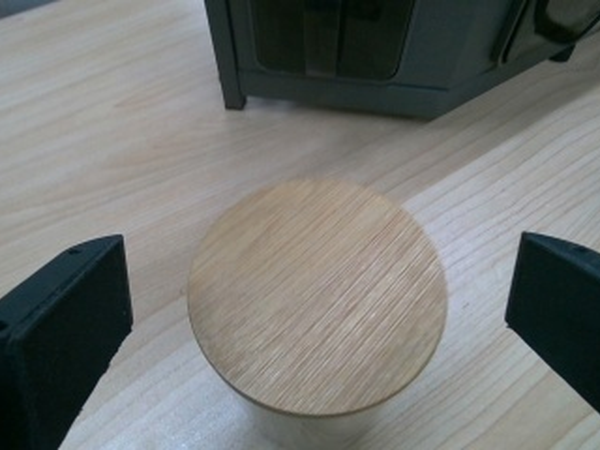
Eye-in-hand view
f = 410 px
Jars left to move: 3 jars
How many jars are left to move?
3 jars

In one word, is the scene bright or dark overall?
Bright

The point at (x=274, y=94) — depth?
The distance between the lens and the point at (x=274, y=94) is 25.2 centimeters.

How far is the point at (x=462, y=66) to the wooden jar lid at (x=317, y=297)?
Measured in 3D, the distance from the point at (x=462, y=66) to the wooden jar lid at (x=317, y=297) is 17.5 centimeters.

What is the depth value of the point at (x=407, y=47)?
The distance between the lens and the point at (x=407, y=47) is 21.0 centimeters.

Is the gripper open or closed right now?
It is open

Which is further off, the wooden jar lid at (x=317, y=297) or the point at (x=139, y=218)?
Between the point at (x=139, y=218) and the wooden jar lid at (x=317, y=297), the one that lies farther from the camera is the point at (x=139, y=218).

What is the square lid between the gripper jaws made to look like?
The lid is round, not square; it looks like wood

